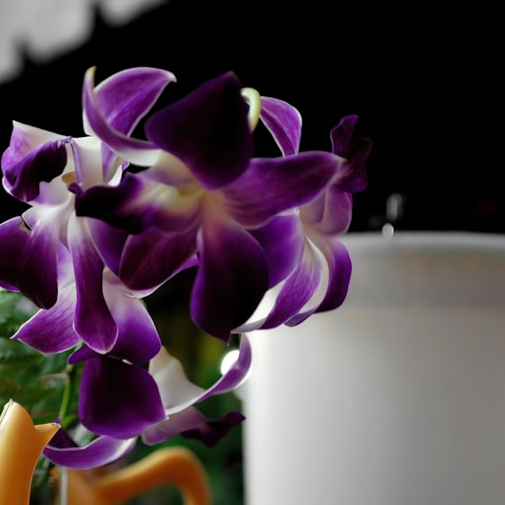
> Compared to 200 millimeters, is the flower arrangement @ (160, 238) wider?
no
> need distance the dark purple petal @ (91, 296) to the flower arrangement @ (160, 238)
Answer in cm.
Close to 2.8 centimeters.
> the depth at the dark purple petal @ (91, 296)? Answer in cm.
Its depth is about 38.5 centimeters.
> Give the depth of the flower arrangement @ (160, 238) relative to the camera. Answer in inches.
Around 14.8 inches.
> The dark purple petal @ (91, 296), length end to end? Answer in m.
I'd guess 0.038 meters.
